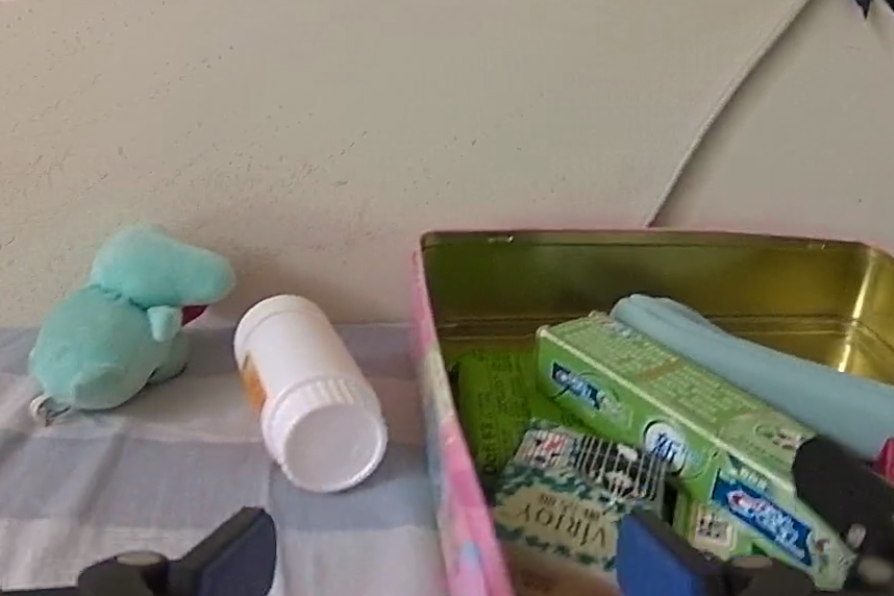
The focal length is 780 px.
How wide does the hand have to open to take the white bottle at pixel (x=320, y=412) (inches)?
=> It's about 1.8in across.
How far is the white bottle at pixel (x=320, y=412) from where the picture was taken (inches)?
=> Somewhere near 11.9in.
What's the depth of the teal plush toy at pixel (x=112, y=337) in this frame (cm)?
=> The camera is 34.5cm from the teal plush toy at pixel (x=112, y=337).
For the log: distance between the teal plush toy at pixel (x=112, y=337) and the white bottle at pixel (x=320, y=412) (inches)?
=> Approximately 4.7in.
